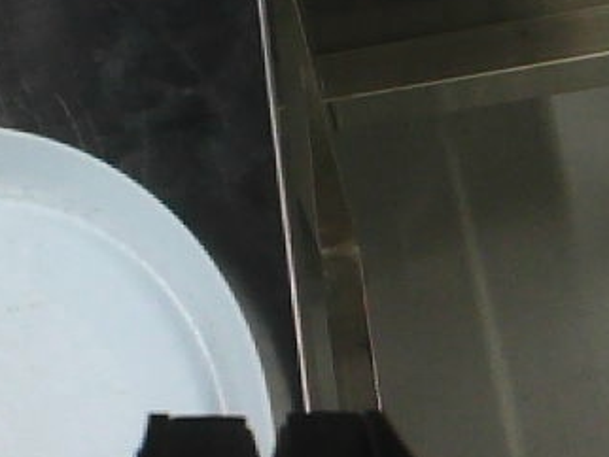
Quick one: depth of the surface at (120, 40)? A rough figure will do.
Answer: 27 centimeters.
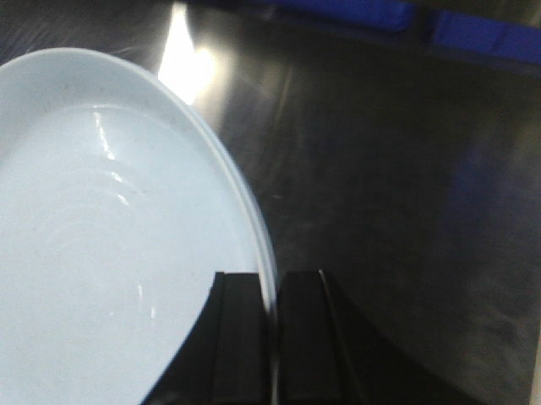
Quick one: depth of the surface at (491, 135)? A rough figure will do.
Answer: 30 centimeters.
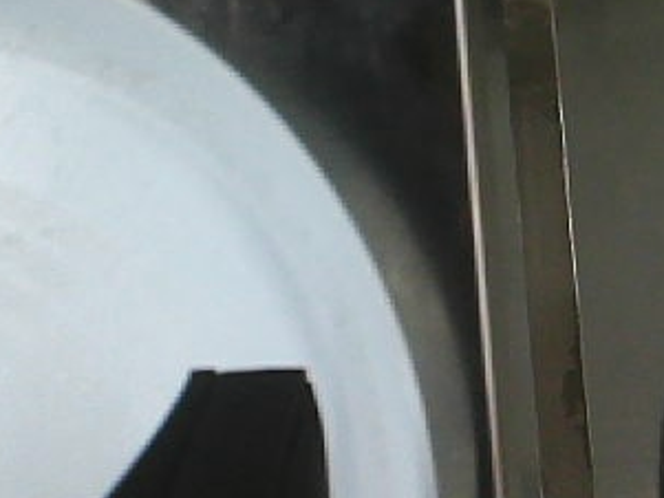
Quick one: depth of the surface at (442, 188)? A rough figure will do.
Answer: 18 centimeters.
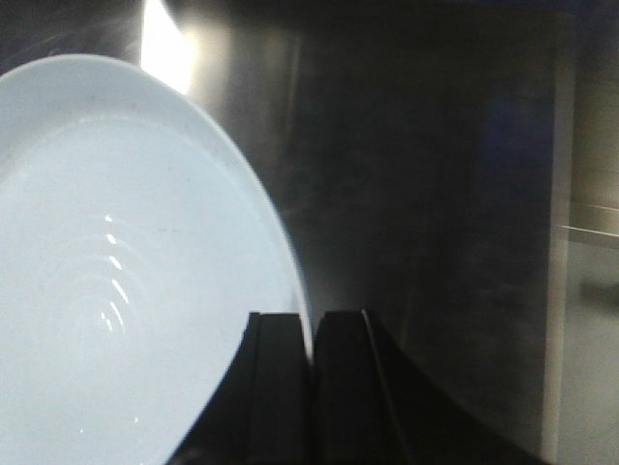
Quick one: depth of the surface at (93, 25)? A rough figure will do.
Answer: 36 centimeters.
